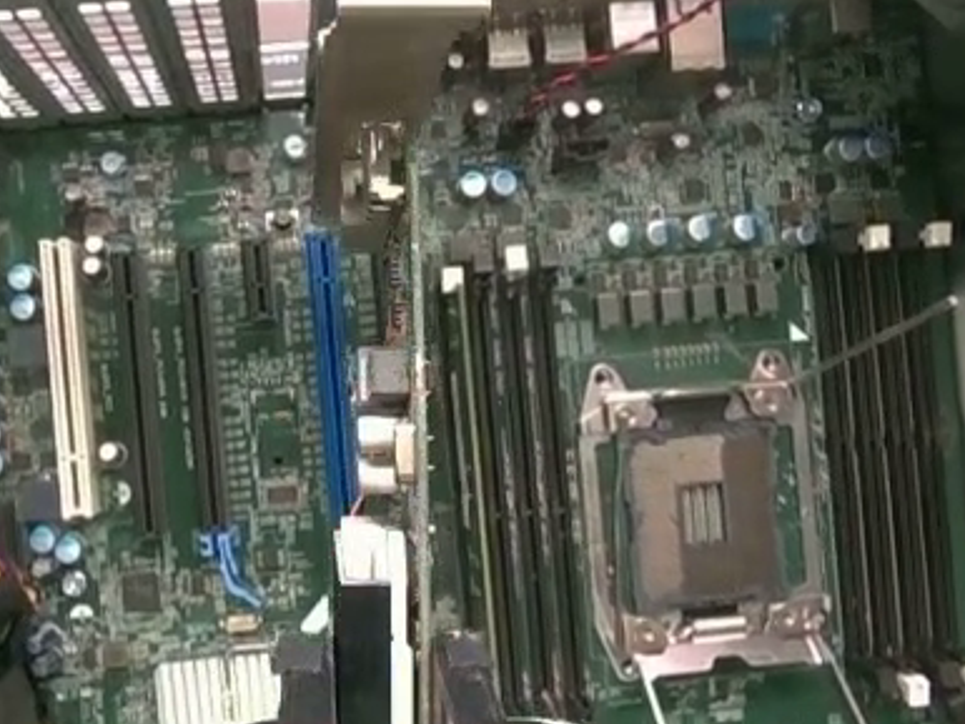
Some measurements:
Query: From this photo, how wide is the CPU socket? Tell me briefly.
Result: Maybe 7.6 cm.
